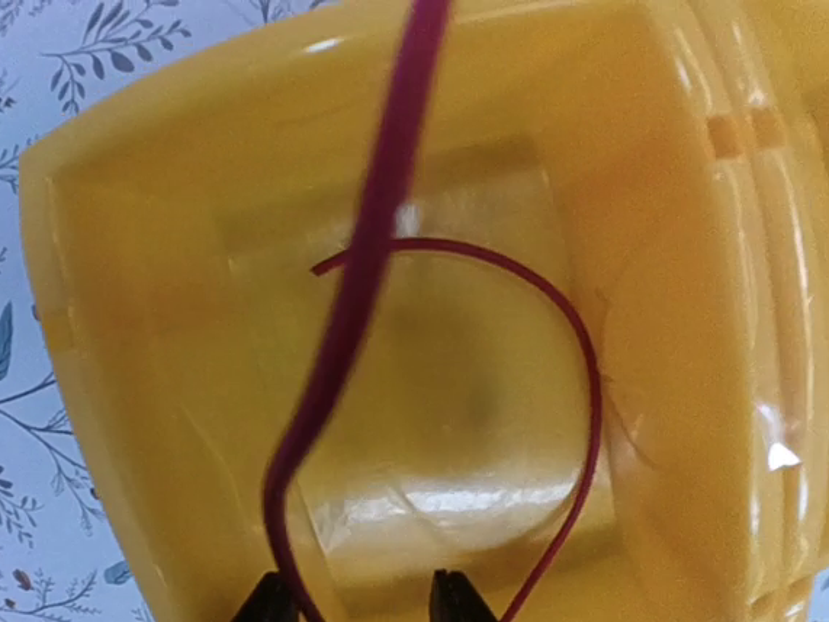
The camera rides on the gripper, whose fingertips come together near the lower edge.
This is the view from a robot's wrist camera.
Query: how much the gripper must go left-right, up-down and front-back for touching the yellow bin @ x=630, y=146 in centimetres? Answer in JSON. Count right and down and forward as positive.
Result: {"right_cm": 5.0, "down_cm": -8.6, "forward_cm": 2.5}
